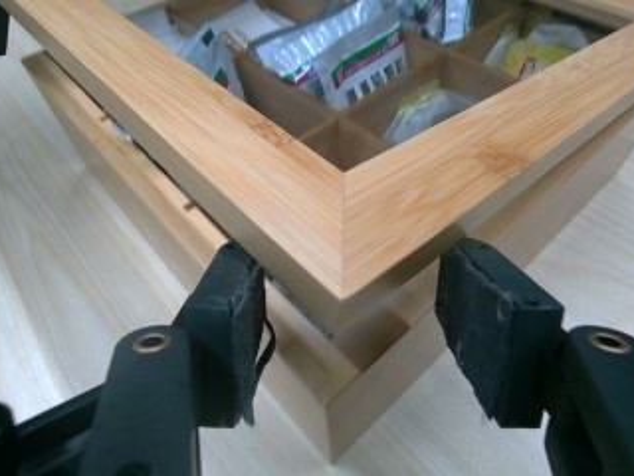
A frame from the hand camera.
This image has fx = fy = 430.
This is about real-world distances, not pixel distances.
1. distance the point at (343, 185) and the point at (567, 223)
187 mm
2. i need the depth for the point at (522, 393)
71 mm
3. How far do you reckon the point at (533, 377) is from the point at (250, 447)?
129 mm
